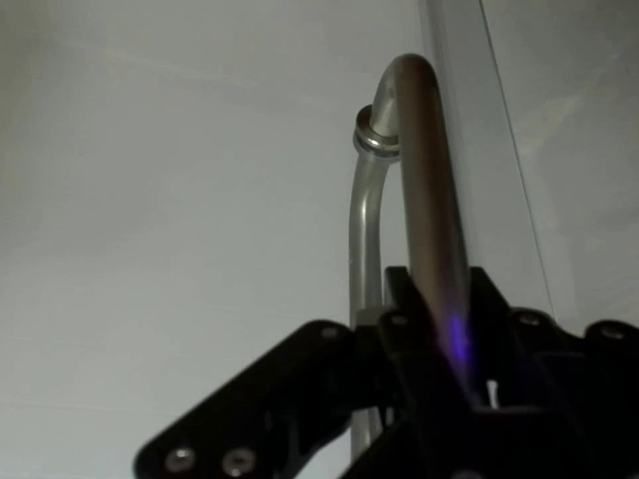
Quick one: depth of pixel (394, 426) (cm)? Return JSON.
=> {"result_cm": 9.2}
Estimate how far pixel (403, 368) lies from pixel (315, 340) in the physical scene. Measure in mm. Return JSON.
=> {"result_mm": 25}
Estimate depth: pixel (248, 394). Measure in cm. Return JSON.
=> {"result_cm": 9.9}
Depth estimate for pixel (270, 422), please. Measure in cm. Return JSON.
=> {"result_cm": 9.4}
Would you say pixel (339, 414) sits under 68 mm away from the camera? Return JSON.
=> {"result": false}
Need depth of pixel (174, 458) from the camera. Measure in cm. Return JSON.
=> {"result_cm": 8.4}
